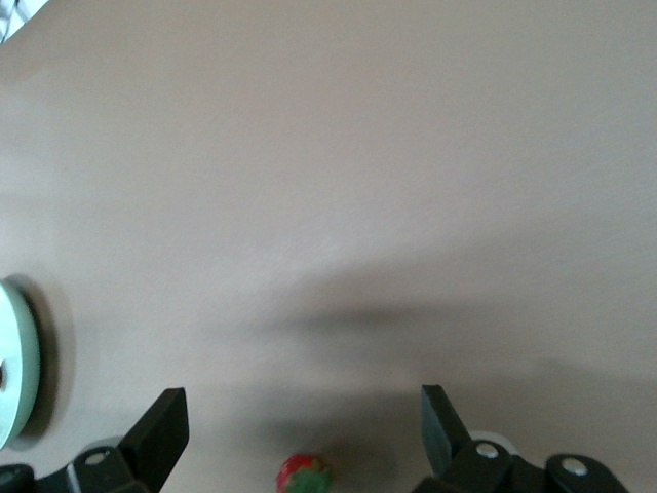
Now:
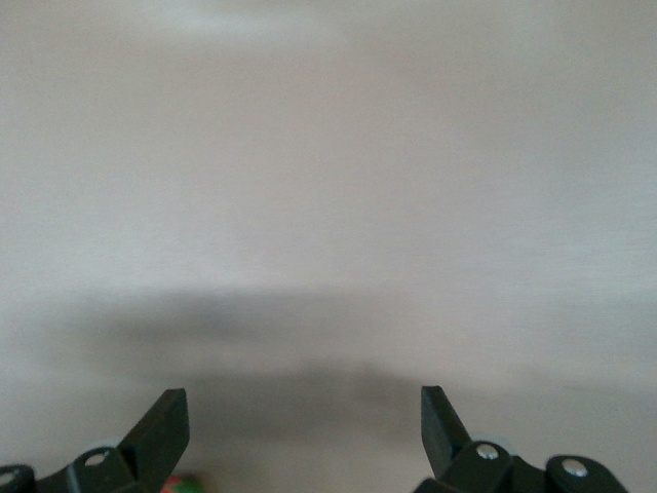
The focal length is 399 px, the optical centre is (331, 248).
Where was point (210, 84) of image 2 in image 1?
out of view
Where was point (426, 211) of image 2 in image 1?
out of view
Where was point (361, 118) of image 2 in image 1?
out of view
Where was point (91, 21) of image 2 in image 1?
out of view
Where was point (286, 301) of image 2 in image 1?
[493, 152]
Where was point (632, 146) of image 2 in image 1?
out of view
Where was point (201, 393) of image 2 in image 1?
[410, 286]
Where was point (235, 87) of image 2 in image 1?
out of view
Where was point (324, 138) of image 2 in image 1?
out of view
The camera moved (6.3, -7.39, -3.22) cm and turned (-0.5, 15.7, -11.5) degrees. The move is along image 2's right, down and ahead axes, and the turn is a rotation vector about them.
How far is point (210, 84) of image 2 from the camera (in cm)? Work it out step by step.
In image 1: out of view, so can't triangulate
Estimated depth ≈ 28.4 cm
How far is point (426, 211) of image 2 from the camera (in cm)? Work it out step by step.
In image 1: out of view, so can't triangulate
Estimated depth ≈ 24.3 cm
